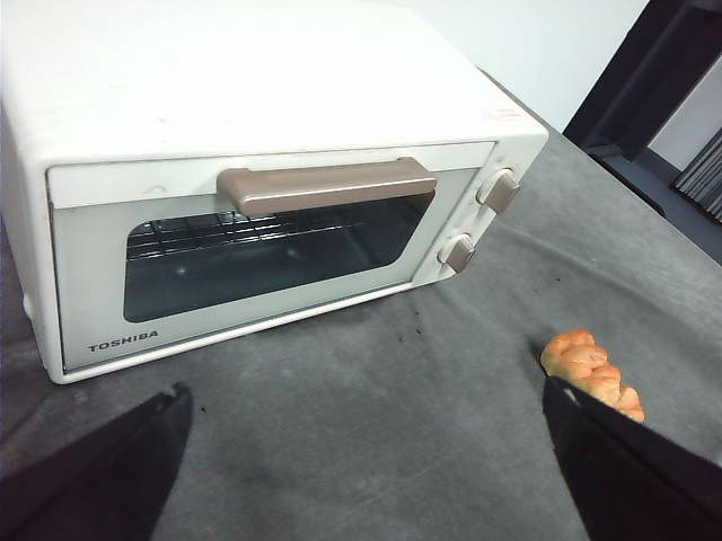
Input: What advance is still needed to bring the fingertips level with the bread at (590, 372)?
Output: 30.8 cm.
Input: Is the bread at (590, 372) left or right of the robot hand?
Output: Right.
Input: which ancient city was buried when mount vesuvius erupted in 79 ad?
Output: pompeii was buried by the eruption, along with nearby herculaneum.
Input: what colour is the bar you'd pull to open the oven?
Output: brownish tan
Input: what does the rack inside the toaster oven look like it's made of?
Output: metal wire
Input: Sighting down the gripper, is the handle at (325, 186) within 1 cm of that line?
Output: Nope.
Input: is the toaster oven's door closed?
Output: yes, the oven door is shut.
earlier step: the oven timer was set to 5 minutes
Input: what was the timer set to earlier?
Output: 5 minutes
